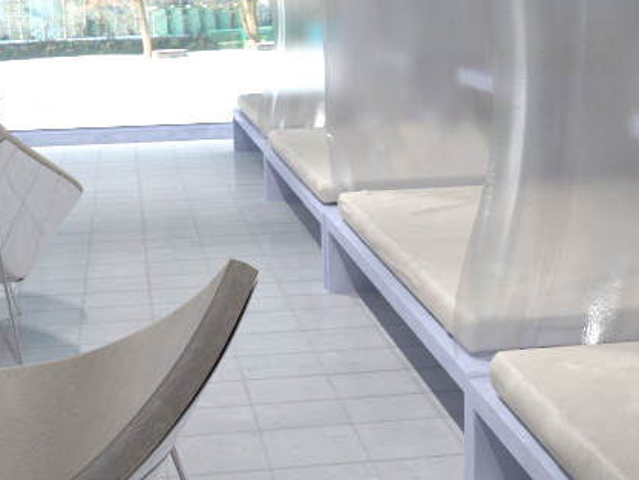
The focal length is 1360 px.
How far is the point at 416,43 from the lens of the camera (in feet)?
16.7

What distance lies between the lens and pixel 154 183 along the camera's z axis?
8082 mm

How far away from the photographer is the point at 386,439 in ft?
11.5

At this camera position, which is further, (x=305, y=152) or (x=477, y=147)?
(x=305, y=152)

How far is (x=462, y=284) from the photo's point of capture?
9.90ft

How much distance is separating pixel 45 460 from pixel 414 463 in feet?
3.90

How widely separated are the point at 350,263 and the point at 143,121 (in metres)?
6.88

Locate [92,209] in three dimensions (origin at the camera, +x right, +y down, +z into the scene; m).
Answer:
(-1.20, -0.16, 7.21)

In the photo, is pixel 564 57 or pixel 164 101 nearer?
pixel 564 57

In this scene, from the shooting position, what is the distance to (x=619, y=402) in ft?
8.11

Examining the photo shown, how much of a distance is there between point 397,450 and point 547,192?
86 cm

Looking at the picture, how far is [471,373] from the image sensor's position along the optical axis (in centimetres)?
304

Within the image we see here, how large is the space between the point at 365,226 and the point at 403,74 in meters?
0.91

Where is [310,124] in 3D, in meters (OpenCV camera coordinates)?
(-0.05, -0.62, 7.31)

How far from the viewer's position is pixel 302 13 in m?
7.23

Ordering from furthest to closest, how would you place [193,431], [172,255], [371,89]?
[172,255] > [371,89] > [193,431]

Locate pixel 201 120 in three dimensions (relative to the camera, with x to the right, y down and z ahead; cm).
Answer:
(-102, -104, 1182)

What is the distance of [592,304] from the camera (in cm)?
301

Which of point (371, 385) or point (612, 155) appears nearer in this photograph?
point (612, 155)

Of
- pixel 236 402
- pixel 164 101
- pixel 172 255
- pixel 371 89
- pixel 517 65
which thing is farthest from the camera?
pixel 164 101

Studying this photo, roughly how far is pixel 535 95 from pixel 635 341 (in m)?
0.60

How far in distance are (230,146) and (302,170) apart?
4014 mm

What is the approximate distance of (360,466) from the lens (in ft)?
10.9
